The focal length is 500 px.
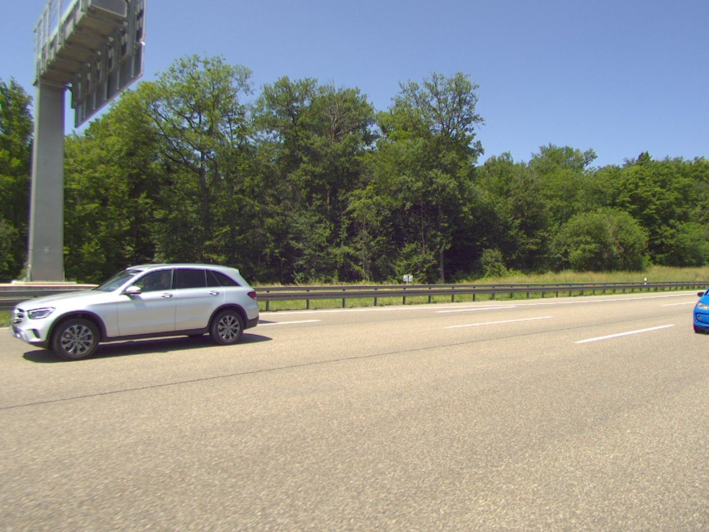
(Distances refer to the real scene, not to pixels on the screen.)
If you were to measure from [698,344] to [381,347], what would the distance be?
6841mm

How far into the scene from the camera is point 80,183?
152 feet

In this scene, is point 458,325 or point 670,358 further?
point 458,325

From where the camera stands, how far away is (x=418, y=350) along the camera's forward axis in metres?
9.60

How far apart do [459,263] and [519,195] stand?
36.6ft

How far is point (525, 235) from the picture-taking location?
2470 inches

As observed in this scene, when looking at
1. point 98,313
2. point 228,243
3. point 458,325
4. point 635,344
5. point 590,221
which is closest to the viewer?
point 98,313

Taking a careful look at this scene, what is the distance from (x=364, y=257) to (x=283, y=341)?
48438 mm

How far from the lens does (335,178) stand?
61515 millimetres

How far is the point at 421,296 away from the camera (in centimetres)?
2978

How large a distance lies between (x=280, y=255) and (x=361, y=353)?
49092 millimetres

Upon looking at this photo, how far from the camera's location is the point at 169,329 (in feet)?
31.3

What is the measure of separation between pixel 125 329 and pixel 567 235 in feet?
267

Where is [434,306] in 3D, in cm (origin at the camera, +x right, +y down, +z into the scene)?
(367, 176, 2293)

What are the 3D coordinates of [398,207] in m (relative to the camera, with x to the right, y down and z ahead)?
(5.64, -7.35, 65.56)

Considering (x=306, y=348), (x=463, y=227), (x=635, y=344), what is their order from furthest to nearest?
(x=463, y=227), (x=635, y=344), (x=306, y=348)

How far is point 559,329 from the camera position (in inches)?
536

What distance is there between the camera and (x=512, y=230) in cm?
6164

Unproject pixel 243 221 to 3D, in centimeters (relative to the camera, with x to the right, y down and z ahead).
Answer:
(-1286, -493, 5754)

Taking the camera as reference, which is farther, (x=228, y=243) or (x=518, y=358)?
(x=228, y=243)

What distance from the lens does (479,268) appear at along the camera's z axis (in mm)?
59775

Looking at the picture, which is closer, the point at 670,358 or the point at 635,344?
the point at 670,358

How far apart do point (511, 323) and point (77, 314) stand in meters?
11.6
